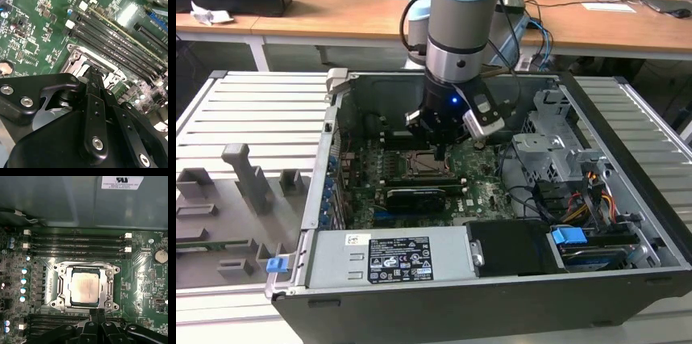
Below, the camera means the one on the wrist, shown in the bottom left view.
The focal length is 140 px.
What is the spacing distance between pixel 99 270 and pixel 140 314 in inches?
3.56

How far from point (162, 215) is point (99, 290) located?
127 millimetres

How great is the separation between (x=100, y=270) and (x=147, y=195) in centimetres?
11.5

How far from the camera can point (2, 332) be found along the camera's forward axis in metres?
0.210

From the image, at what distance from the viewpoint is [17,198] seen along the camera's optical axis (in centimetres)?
14.5

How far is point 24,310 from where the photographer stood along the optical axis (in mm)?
211

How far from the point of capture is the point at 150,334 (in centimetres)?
9.8

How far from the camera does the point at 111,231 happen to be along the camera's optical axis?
213mm

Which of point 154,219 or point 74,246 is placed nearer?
point 154,219

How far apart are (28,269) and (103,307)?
0.126 m

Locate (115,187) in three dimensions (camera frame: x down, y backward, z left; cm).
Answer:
(-6.0, -11.4, -2.6)

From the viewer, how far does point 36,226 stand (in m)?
0.219

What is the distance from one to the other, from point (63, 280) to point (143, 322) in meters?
0.135

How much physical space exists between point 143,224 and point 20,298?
20.7 centimetres

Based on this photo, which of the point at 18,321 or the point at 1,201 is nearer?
the point at 1,201

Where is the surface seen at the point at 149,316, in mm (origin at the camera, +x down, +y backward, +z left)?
(85, -203, -97)

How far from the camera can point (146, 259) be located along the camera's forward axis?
210mm

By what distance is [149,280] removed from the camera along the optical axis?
0.207m

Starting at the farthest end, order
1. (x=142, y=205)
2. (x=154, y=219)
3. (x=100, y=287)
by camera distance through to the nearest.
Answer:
1. (x=100, y=287)
2. (x=154, y=219)
3. (x=142, y=205)

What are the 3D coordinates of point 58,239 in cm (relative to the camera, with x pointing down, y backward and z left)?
(-3.2, -21.6, 3.9)

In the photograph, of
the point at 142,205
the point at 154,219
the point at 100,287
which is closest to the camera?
the point at 142,205

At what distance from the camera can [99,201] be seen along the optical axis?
0.458 feet

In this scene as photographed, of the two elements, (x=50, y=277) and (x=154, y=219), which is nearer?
(x=154, y=219)
